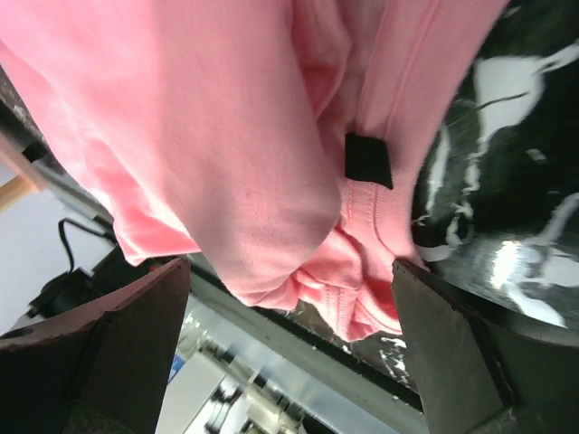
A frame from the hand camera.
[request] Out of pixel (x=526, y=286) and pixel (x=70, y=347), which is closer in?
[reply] pixel (x=70, y=347)
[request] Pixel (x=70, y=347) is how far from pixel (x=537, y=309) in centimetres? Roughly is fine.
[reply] 14
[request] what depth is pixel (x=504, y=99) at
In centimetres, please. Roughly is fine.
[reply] 8
